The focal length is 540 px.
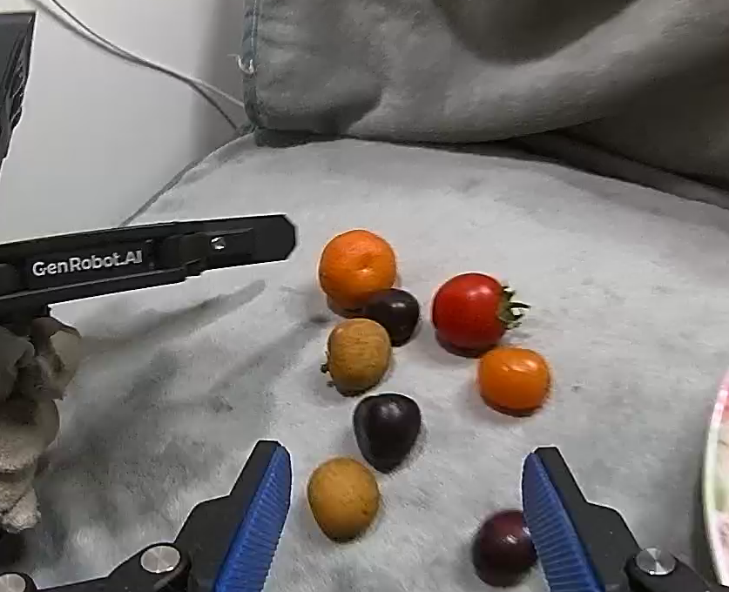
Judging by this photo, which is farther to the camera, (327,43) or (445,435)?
(327,43)

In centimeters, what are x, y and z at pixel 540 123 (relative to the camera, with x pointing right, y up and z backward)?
(10.0, 10.1, -28.8)

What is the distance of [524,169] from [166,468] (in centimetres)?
25.3

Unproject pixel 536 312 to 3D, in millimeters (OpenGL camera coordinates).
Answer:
(76, -7, -229)

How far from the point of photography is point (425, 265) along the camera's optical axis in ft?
0.88

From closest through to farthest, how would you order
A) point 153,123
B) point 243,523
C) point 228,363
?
point 243,523 < point 228,363 < point 153,123

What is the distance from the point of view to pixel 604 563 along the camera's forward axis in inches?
2.89

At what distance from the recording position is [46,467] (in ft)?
0.73

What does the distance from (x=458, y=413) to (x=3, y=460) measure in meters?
0.17

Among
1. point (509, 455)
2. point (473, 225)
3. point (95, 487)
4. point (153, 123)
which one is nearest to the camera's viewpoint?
point (509, 455)

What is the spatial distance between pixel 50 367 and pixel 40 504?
8.4cm

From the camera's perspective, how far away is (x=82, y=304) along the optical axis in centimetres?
32.0

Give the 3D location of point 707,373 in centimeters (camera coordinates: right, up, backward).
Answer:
(13.7, -3.0, -18.2)

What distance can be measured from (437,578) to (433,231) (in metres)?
0.18

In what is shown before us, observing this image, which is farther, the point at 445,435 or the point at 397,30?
the point at 397,30

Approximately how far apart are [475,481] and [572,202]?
171 mm

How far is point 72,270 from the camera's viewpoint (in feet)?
0.46

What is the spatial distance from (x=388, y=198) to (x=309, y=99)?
11.3 centimetres

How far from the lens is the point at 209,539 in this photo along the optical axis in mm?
83

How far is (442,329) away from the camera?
0.22 m

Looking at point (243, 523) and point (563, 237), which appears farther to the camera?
point (563, 237)

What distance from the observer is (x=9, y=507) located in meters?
0.16

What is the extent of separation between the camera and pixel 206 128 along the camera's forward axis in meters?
0.43
